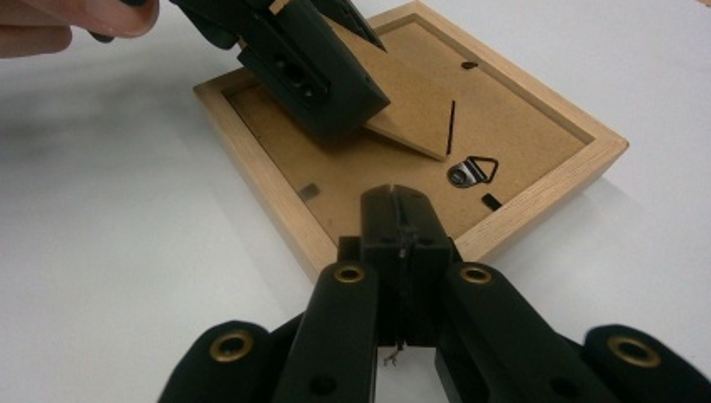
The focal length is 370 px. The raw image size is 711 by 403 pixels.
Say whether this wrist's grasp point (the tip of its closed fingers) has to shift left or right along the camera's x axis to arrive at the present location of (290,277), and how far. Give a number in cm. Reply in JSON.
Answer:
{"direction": "left", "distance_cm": 3.2}

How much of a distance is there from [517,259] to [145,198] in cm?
15.2

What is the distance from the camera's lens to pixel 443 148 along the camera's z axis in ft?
0.429

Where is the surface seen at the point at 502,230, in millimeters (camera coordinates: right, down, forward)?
(39, 8, 97)

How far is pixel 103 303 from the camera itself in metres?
0.128

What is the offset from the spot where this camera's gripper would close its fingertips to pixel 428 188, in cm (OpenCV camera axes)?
(1.6, -1.1, 1.2)

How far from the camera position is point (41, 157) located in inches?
6.45

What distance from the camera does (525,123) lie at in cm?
14.1

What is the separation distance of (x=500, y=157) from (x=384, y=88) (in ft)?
0.159

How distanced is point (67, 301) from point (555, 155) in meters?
0.182

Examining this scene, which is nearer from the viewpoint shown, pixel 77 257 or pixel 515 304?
pixel 515 304

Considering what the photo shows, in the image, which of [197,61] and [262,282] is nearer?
[262,282]

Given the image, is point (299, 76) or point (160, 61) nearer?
point (299, 76)

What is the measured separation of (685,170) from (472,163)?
113 mm

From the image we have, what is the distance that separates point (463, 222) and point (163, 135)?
0.143m

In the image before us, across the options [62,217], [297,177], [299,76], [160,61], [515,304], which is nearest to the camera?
[515,304]

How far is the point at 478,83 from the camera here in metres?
0.154

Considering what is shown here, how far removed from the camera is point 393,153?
13.2cm

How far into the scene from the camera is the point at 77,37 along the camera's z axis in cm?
21.4

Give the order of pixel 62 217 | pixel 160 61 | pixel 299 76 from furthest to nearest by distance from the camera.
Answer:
pixel 160 61
pixel 62 217
pixel 299 76

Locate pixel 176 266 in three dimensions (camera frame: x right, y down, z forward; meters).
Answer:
(-0.066, 0.024, 0.136)

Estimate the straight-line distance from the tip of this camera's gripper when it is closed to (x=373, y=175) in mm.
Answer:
22

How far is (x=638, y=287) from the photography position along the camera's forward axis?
133 millimetres

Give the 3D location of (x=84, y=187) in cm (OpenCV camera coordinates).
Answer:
(-11.6, -0.6, 15.5)

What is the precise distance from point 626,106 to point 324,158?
16.5 centimetres

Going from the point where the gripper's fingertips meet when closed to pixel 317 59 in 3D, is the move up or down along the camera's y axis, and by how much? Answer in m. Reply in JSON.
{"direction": "up", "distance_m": 0.044}

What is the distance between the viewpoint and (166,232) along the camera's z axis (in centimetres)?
14.4
